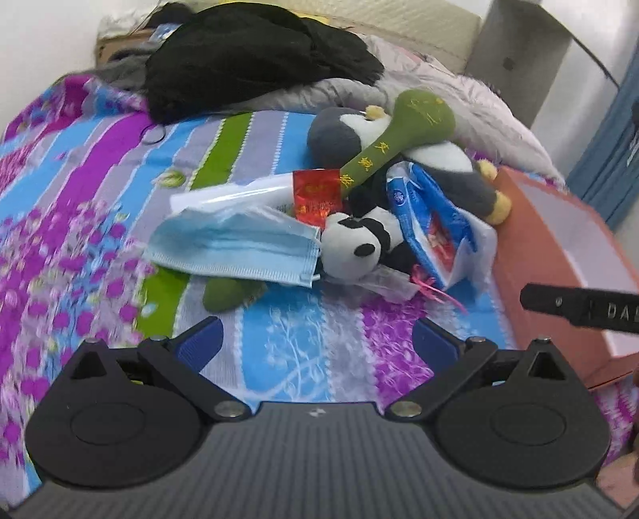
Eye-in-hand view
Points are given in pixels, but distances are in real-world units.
Kindly provide the distance between the spot at pixel column 157, row 94 and the spot at pixel column 465, row 80. No need to be exact. 1210 mm
Compare the depth of the spot at pixel column 383, row 236 and the spot at pixel column 157, row 94. Which is farther? the spot at pixel column 157, row 94
Give me the range from the camera to the bedsheet at column 295, row 355. No need to be exact. 257 mm
Report the depth value at the spot at pixel column 522, row 92. No need to be exact. 1519 mm
Which one is less deep in the scene, the spot at pixel column 465, row 80 or the spot at pixel column 162, row 325? the spot at pixel column 162, row 325
Does the camera see the spot at pixel column 226, row 80 from a shorter distance than the spot at pixel column 408, row 151? (Y/N) N
